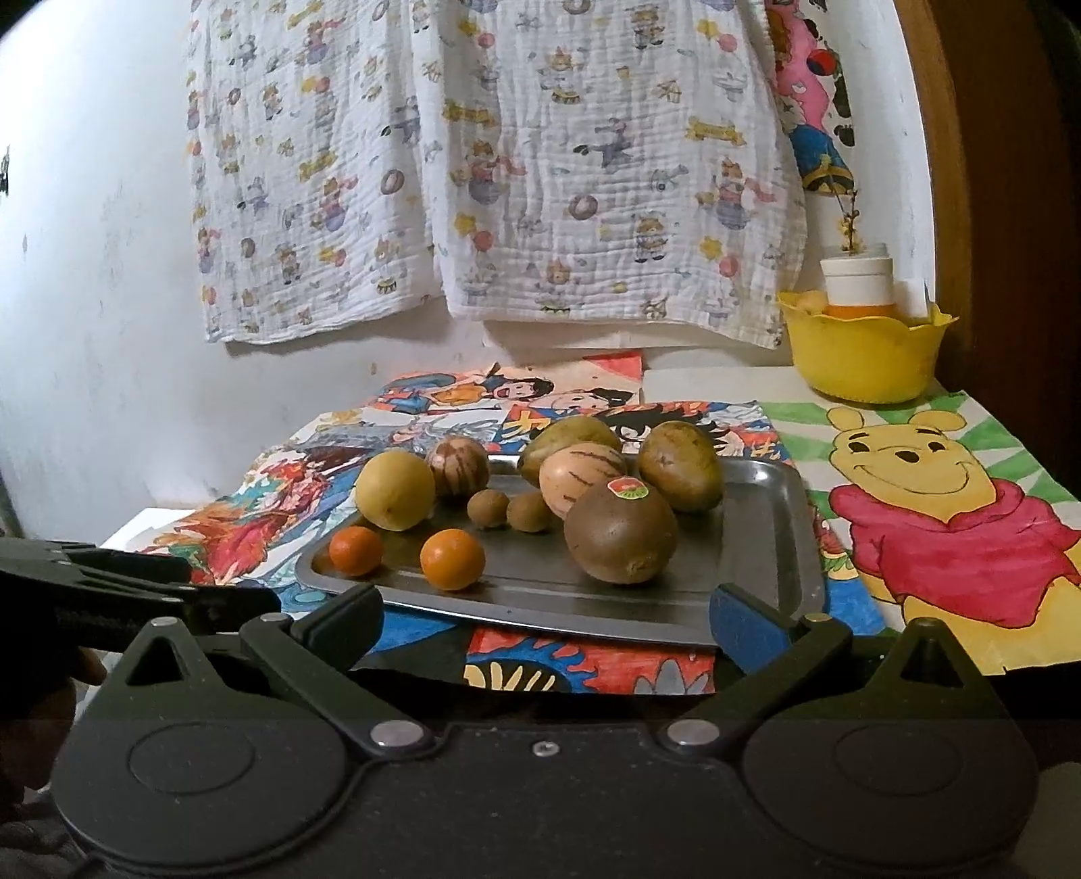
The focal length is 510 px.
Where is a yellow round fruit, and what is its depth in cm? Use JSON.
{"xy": [396, 483], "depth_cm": 32.8}
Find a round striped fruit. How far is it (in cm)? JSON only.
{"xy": [572, 471], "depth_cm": 29.7}
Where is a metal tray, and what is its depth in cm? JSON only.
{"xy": [760, 544], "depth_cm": 27.5}
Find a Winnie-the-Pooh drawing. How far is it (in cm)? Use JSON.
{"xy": [947, 541], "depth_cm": 24.4}
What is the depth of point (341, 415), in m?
0.59
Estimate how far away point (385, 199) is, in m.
0.60
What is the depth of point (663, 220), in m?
0.55
